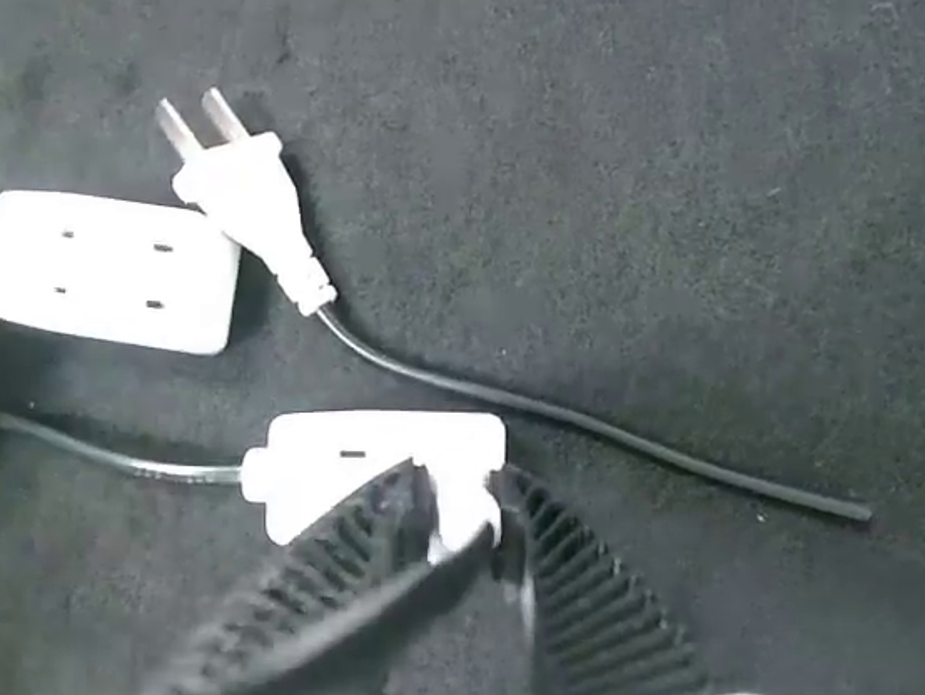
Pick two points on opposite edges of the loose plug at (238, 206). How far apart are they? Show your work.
Actual size ≈ 2.0 cm
Edge pixels: (207, 218), (295, 185)
Apparent size = √((295 - 207)² + (218 - 185)²) = 94 px
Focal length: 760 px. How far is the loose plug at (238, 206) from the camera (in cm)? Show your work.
Distance from the camera = focal length × actual size / apparent size = 760 × 2.0 / 94 = 16.2 cm
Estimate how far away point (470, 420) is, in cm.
15.8
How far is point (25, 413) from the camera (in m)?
0.19
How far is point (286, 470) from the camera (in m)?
0.16
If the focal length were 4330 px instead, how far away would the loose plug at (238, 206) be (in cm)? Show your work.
Distance from the camera = focal length × actual size / apparent size = 4330 × 2.0 / 94 = 92.1 cm
